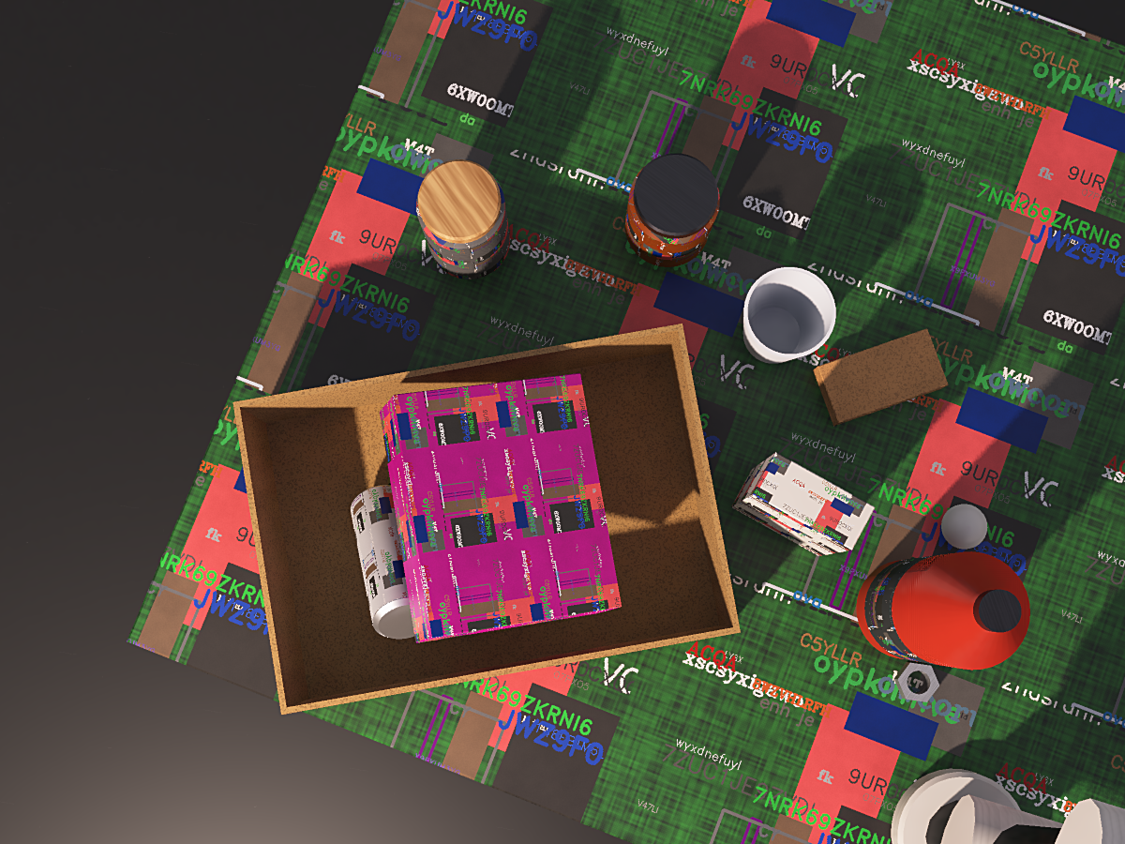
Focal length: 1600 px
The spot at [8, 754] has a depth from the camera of 2.1 meters.
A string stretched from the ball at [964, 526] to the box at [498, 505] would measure 0.4 meters.
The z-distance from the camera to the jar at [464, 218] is 1.3 meters.
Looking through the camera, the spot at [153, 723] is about 2.1 meters away.
